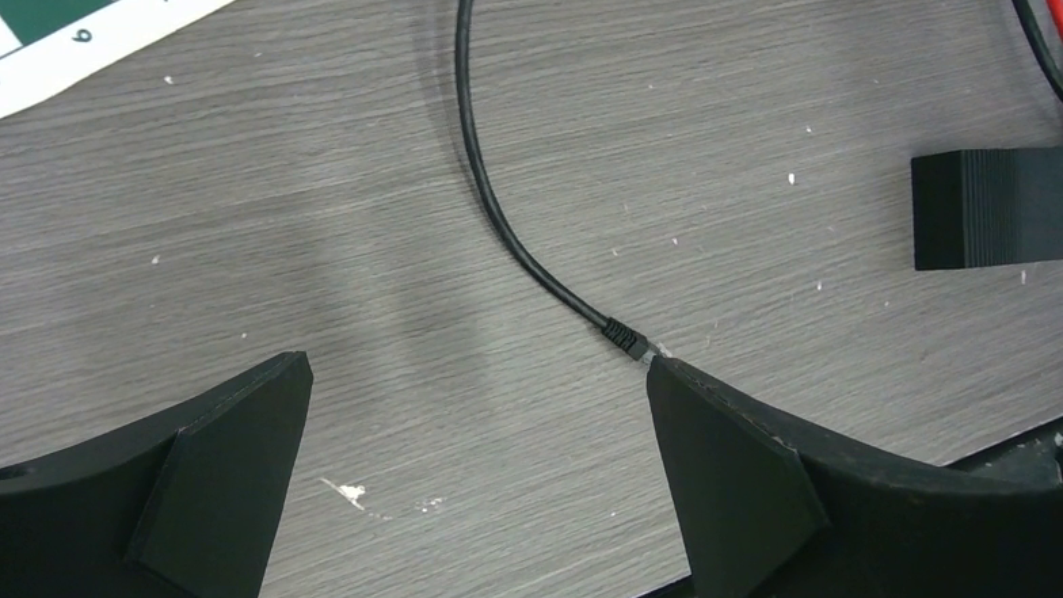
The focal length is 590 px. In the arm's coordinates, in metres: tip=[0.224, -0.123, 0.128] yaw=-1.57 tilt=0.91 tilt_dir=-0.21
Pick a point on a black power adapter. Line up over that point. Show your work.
Black power adapter: at (985, 191)
Spot straight below the gripper: (410, 338)
Offset right in the picture ≈ 0.313 m
Offset up in the picture ≈ 0.077 m
Picture right, in the arm's axes = (cos(yaw), sin(yaw)) = (cos(-1.57), sin(-1.57)) = (0.001, -1.000)
Picture up, in the arm's axes = (-sin(yaw), cos(yaw)) = (1.000, 0.001)
Move = offset right * picture right + offset up * picture up = 0.313 * (0.001, -1.000) + 0.077 * (1.000, 0.001) = (0.077, -0.313) m
New position = tip + move = (0.224, -0.123) + (0.077, -0.313) = (0.301, -0.436) m
Distance to move = sqrt(0.077^2 + (-0.313)^2) = 0.322 m
Already lined up (within 0.02 m)? 0.322 >= 0.02, so no
